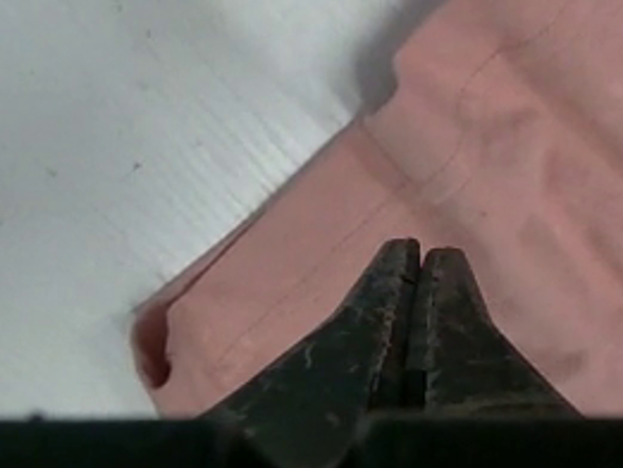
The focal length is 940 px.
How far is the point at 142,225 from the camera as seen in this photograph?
0.23m

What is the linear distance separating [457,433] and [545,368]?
22.8 cm

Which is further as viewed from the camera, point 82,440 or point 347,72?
point 347,72

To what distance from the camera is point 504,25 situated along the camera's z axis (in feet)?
0.70

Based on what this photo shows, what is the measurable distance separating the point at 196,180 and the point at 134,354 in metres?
0.05

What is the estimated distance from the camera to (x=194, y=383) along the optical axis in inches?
9.82

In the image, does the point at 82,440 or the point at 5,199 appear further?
the point at 5,199

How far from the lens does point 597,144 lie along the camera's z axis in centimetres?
22.9

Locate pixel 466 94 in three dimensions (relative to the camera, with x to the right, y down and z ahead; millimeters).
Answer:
(37, -33, 221)

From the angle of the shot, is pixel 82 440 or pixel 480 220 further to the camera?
pixel 480 220

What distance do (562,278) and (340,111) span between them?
7.4 cm

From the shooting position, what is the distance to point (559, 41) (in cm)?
21.8

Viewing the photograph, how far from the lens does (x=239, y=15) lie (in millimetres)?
214

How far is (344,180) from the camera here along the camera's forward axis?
0.752 ft

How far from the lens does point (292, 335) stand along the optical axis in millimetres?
245

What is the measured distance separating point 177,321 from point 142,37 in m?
0.07

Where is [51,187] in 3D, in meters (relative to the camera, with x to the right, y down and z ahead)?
(-0.059, -0.011, 0.229)

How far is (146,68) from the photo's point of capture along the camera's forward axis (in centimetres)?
21.8

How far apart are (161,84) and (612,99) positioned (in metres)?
0.11

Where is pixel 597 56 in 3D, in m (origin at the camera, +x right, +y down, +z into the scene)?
(0.070, -0.043, 0.219)
